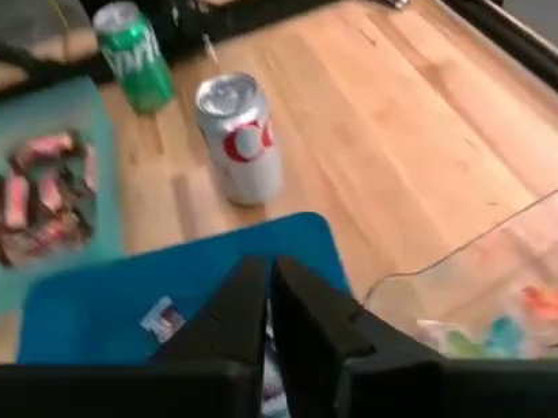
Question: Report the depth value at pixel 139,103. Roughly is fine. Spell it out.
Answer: five hundred thirty-eight millimetres

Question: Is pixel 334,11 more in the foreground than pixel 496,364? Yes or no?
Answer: no

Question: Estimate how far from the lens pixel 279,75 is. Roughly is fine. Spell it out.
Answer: five hundred sixty-one millimetres

